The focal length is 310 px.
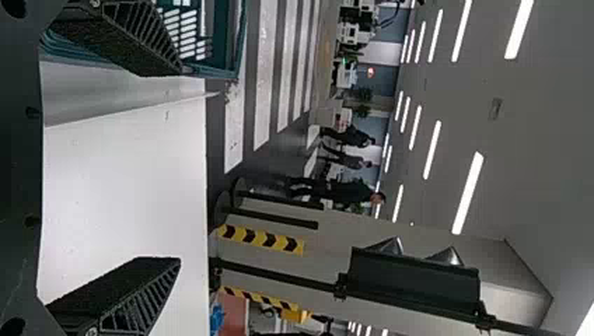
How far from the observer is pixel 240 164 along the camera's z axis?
3.052m

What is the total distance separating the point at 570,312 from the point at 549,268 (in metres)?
0.347

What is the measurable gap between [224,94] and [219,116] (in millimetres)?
190

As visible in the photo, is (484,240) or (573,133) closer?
(573,133)

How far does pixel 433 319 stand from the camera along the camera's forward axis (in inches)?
99.86

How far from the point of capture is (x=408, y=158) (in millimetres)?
8524

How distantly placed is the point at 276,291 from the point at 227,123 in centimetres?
158.5

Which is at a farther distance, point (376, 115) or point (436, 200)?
point (376, 115)

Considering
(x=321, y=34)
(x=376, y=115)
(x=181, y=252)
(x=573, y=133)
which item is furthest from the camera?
(x=376, y=115)

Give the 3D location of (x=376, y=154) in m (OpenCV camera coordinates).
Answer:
(3.581, -0.544, 13.782)

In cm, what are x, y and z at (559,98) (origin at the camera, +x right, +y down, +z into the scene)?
(222.2, -57.7, 254.7)

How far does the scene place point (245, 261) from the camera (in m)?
2.798

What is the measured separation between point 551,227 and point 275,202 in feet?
7.629

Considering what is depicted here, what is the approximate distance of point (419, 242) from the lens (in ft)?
9.311

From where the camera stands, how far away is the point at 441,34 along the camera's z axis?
23.453ft

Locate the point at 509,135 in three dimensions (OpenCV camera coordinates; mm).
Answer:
(2306, -344, 3275)

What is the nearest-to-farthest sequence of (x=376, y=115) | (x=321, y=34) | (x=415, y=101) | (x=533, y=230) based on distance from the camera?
(x=533, y=230)
(x=321, y=34)
(x=415, y=101)
(x=376, y=115)

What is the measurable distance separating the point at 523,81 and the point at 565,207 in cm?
153.2

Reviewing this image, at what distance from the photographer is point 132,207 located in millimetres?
498

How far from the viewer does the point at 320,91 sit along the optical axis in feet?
22.925

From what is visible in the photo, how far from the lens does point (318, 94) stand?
6.943 metres

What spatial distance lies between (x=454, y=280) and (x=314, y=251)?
1190 mm

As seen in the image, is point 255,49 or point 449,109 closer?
point 255,49
